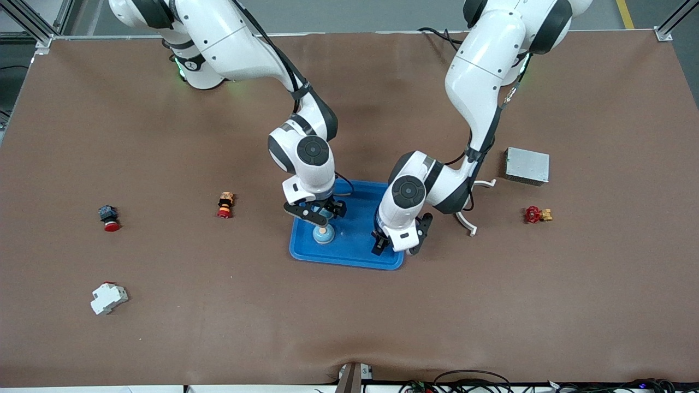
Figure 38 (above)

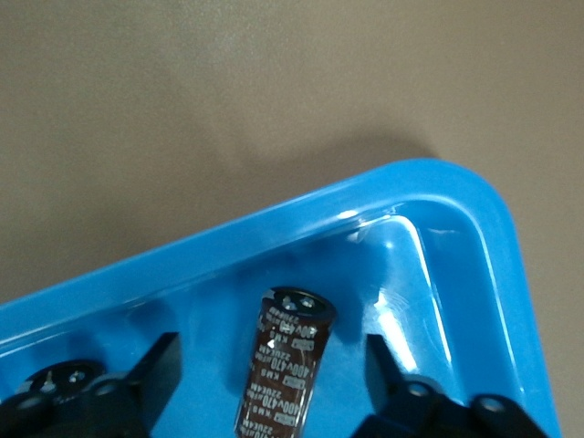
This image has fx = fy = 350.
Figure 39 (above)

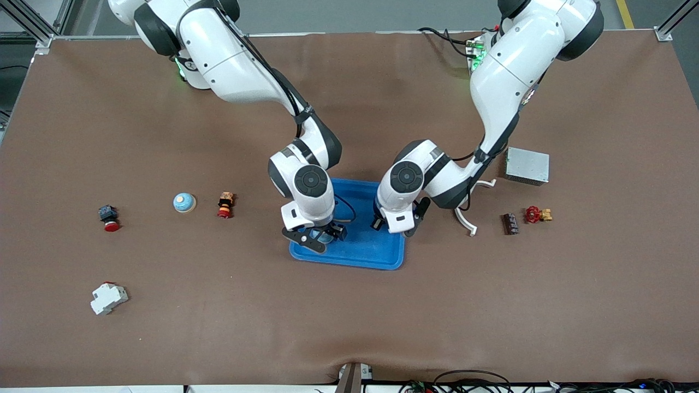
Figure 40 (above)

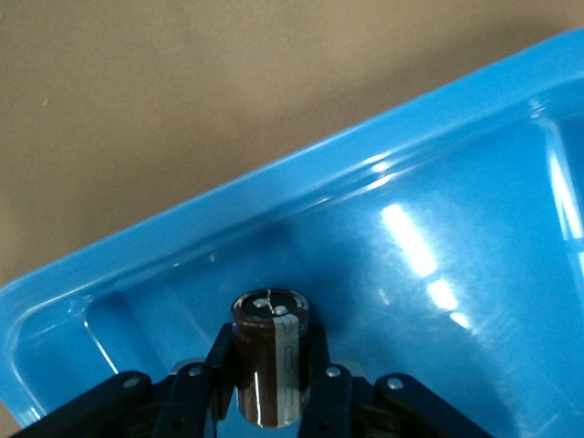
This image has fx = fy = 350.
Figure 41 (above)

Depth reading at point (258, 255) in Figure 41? 14.8 centimetres.
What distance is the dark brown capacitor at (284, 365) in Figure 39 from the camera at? 12.7 centimetres.
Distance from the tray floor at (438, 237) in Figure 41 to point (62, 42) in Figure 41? 16.4 centimetres.
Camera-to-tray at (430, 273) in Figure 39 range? 15.3 centimetres.
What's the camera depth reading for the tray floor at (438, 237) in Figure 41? 14.5 centimetres.
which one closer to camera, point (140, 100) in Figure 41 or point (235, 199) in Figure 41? Point (235, 199) in Figure 41.
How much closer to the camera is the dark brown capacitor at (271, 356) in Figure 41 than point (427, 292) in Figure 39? 2.7 centimetres.
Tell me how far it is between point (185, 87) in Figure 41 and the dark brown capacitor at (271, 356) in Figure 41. 10.6 centimetres.
